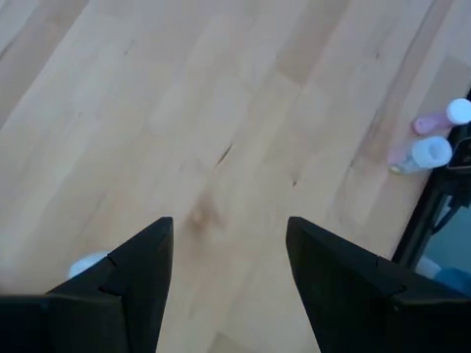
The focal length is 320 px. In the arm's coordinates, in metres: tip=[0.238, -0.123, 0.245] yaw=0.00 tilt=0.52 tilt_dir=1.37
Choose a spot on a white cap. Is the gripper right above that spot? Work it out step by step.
White cap: pixel (459, 111)
Spot straight below the gripper: (184, 232)
Error right in the picture ≈ 0.284 m
Error up in the picture ≈ 0.125 m
Picture right, in the arm's axes = (cos(yaw), sin(yaw)) = (cos(0.00), sin(0.00)) = (1.000, 0.000)
Picture up, in the arm's axes = (-sin(yaw), cos(yaw)) = (0.000, 1.000)
Move = error right · picture right + error up · picture up = 0.284 · (1.000, 0.000) + 0.125 · (0.000, 1.000) = (0.284, 0.125) m
Target = tip + move = (0.238, -0.123) + (0.284, 0.125) = (0.522, 0.002) m
Distance to move = √(0.284² + 0.125²) = 0.310 m
Lined up (within 0.02 m)? 0.310 ≥ 0.02, so no
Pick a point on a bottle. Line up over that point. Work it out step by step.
Bottle: pixel (431, 123)
Spot straight below the gripper: (184, 232)
Error right in the picture ≈ 0.281 m
Error up in the picture ≈ 0.124 m
Picture right, in the arm's axes = (cos(yaw), sin(yaw)) = (cos(0.00), sin(0.00)) = (1.000, 0.000)
Picture up, in the arm's axes = (-sin(yaw), cos(yaw)) = (0.000, 1.000)
Move = error right · picture right + error up · picture up = 0.281 · (1.000, 0.000) + 0.124 · (0.000, 1.000) = (0.281, 0.124) m
Target = tip + move = (0.238, -0.123) + (0.281, 0.124) = (0.519, 0.001) m
Distance to move = √(0.281² + 0.124²) = 0.307 m
Lined up to begin with (within 0.02 m)? 0.307 ≥ 0.02, so no
